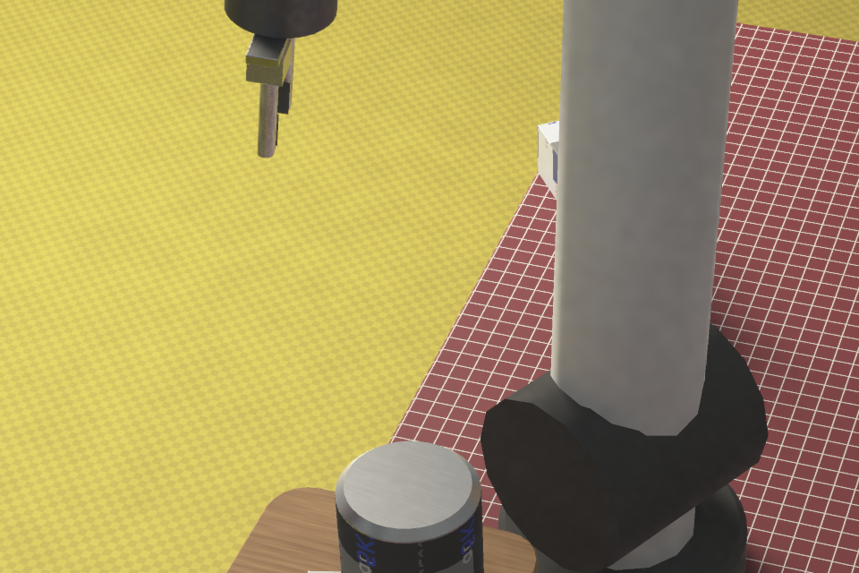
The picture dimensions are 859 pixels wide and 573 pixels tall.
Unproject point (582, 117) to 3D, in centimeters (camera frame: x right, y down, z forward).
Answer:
(7.1, -7.9, 113.9)

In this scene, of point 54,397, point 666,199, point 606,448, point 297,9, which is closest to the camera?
point 666,199

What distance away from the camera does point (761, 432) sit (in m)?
1.30

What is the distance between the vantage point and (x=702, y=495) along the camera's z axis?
50.74 inches

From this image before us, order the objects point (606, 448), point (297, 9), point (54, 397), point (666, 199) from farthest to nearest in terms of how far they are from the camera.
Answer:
point (54, 397) → point (297, 9) → point (606, 448) → point (666, 199)

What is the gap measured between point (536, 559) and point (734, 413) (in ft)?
0.45

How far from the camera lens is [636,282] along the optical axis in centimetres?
118.3

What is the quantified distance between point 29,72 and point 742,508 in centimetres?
233.5

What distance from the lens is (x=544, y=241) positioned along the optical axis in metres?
1.60

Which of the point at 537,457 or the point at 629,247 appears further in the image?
the point at 537,457

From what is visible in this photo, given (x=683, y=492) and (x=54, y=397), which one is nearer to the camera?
(x=683, y=492)

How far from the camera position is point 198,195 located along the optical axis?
326.2cm

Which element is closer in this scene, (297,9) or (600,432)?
(600,432)

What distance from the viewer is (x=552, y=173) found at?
64.05 inches

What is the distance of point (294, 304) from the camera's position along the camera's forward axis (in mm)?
3070

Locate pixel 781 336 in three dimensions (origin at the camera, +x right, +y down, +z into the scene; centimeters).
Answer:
(21.8, 3.1, 151.3)

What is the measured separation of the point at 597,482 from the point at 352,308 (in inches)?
72.24

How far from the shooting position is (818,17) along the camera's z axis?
3.56 m

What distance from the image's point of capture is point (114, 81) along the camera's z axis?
3.49 meters

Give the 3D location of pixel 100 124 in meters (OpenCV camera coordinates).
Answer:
(-0.459, -0.225, 3.403)

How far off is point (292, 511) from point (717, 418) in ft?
0.74

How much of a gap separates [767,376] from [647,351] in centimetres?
29.0

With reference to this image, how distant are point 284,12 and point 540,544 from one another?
1.068ft
